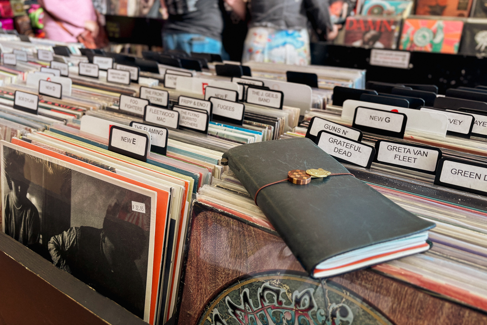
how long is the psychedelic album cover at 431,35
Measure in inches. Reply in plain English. Based on the photo, the length of the psychedelic album cover at 431,35 is estimated at 11.7 inches.
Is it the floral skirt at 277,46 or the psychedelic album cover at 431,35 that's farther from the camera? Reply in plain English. Of the floral skirt at 277,46 and the psychedelic album cover at 431,35, the one with the larger depth is the floral skirt.
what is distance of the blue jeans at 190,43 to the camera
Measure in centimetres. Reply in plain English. Looking through the camera, the blue jeans at 190,43 is about 306.3 centimetres away.
